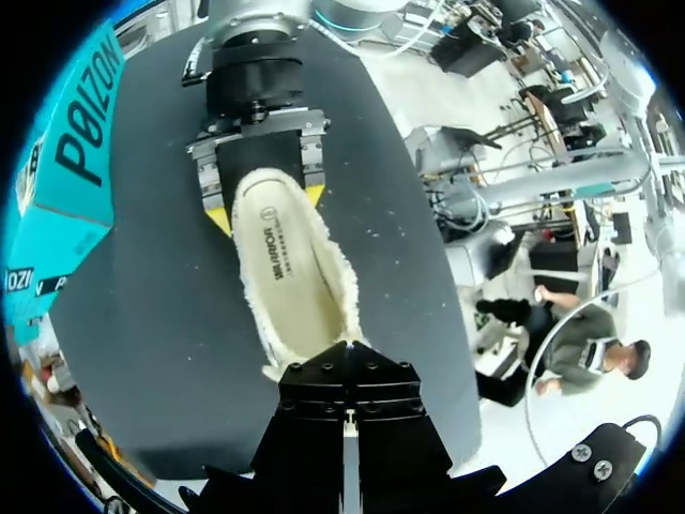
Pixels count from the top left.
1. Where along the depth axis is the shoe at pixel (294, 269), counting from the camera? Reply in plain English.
Approximately 19.9 centimeters.
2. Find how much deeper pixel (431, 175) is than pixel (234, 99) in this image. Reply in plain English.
Something like 83.3 centimeters.
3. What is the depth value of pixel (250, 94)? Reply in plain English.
About 10.0 centimeters from the camera.
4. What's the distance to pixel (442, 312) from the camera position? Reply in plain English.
Around 32.3 centimeters.
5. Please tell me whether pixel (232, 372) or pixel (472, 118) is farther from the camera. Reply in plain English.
It's pixel (472, 118).
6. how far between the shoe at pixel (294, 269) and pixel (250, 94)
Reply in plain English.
I'd say 14.7 centimeters.
